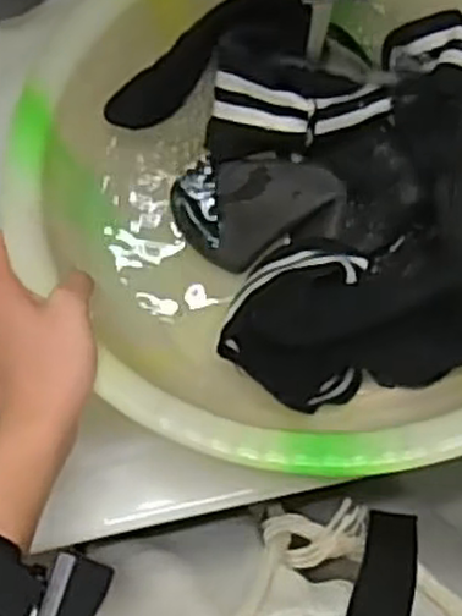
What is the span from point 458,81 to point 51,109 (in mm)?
274

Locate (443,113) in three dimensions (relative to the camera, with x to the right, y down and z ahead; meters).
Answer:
(0.141, -0.130, 0.589)

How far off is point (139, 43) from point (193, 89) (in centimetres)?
4.9

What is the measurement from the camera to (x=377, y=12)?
625 millimetres

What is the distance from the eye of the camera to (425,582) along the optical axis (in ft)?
1.715

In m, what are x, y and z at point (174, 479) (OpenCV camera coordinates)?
(-0.039, 0.117, 0.629)

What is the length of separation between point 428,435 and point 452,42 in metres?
0.296

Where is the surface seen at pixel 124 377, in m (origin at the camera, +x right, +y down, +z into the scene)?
(-0.057, 0.036, 0.485)

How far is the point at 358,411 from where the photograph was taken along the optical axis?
0.605 metres

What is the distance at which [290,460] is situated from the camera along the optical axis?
46.2cm

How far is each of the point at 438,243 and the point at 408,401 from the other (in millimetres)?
112

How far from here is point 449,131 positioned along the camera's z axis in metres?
0.582

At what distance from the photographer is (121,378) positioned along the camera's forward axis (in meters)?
0.484

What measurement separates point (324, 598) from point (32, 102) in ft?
1.096

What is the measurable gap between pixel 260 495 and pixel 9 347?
21.9cm

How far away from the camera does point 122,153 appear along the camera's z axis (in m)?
0.629

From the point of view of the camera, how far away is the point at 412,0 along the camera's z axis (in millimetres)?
628

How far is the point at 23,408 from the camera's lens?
45.1cm
